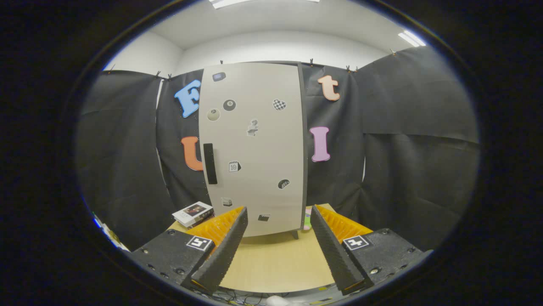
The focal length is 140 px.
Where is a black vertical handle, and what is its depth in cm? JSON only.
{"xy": [210, 163], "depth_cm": 45.1}
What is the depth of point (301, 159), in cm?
51.9
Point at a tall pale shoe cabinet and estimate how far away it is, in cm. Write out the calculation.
Pixel: (258, 144)
Endpoints: (201, 152), (304, 146)
Size in the image = √((304 - 201)² + (152 - 146)²) = 103 px
Actual size ≈ 37.9 cm
Depth = focal length · actual size / size in the image = 140 · 37.9 / 103 = 51.5 cm
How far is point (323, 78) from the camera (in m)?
1.005
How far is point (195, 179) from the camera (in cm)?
94.2
